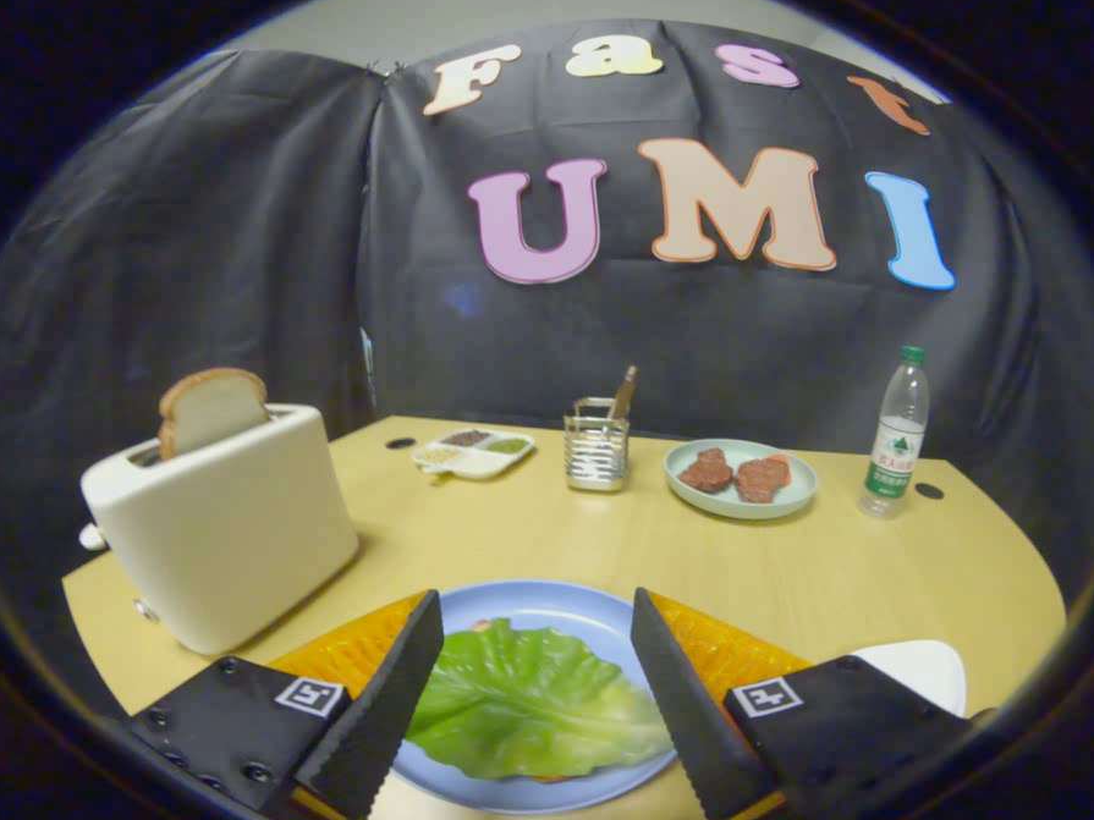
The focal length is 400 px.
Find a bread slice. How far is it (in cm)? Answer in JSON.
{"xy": [212, 410], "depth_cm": 20.6}
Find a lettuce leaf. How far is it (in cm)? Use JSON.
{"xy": [526, 704], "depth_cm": 18.6}
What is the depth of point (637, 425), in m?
0.800
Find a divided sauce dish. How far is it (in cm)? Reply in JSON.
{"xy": [473, 453], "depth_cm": 57.7}
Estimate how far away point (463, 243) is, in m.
0.775
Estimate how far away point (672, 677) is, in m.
0.092
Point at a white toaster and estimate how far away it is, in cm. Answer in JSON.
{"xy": [231, 533], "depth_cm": 20.4}
